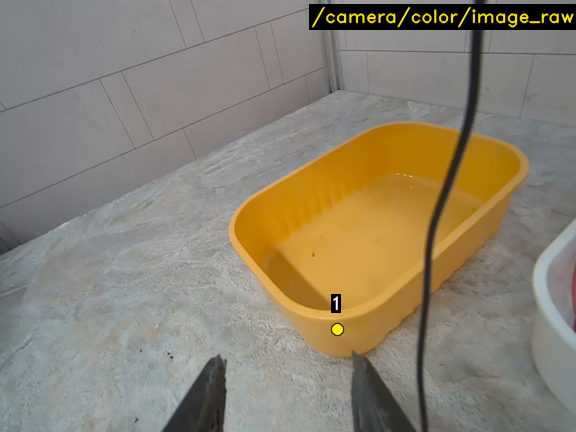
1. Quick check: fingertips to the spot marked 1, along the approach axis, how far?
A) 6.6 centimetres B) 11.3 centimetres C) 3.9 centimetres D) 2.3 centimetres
A) 6.6 centimetres
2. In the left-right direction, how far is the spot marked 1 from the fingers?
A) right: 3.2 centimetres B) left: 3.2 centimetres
A) right: 3.2 centimetres
